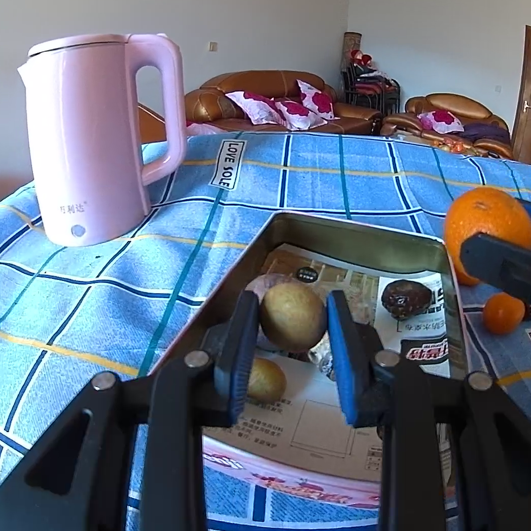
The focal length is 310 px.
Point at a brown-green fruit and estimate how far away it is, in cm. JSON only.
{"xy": [293, 317], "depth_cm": 10.8}
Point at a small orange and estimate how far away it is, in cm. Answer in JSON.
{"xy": [504, 314], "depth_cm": 18.9}
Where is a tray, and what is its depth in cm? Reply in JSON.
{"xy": [367, 240], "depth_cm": 25.9}
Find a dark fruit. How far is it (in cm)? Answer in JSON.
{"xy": [406, 299], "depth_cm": 20.3}
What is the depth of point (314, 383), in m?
0.169
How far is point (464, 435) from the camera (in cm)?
5.3
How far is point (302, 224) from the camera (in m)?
0.272
